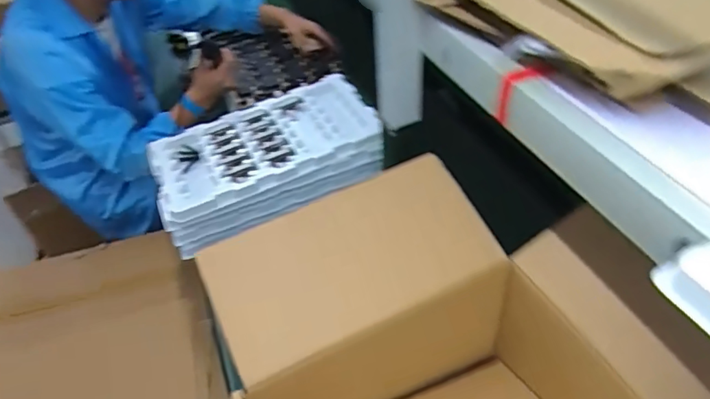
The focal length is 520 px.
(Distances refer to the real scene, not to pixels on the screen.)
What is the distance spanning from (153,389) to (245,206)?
0.444 meters

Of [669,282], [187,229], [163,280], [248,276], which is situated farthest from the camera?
[163,280]

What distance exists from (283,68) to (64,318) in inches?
31.10

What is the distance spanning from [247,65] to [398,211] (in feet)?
3.085

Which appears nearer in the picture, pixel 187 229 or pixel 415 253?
pixel 415 253

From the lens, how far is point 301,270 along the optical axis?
2.083 ft

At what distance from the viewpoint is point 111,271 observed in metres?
1.258

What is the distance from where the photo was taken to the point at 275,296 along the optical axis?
2.119ft

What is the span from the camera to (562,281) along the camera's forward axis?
1.780 ft

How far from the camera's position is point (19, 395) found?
1.056m

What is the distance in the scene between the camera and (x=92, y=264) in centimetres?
127.0

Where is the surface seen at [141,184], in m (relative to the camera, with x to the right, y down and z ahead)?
(-0.565, -0.041, 1.366)

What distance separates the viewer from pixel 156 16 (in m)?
1.477

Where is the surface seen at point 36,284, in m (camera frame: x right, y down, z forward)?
(-0.762, 0.205, 1.233)

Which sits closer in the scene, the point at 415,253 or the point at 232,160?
the point at 415,253

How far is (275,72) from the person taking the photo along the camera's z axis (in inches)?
52.24

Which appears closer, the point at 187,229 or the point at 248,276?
the point at 248,276

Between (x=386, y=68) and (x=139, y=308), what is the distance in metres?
0.819

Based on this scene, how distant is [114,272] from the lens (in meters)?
1.255

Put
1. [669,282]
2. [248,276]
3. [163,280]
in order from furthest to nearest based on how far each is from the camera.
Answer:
[163,280] > [248,276] > [669,282]

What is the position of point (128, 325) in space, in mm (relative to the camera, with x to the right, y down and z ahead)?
(-494, 274, 1121)

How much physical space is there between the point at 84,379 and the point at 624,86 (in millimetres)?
1133

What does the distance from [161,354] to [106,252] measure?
351 millimetres
